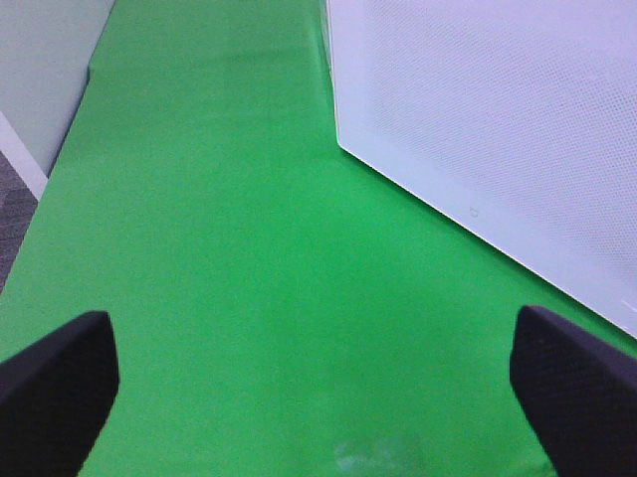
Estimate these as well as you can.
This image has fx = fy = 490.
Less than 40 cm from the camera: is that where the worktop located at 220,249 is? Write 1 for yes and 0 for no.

0

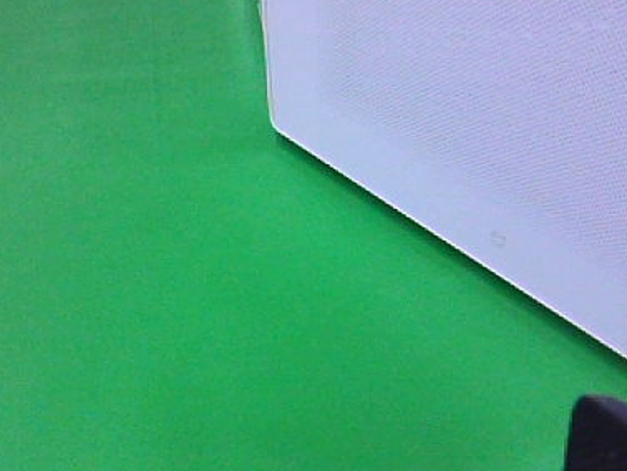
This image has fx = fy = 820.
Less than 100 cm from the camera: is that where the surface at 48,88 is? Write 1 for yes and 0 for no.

1

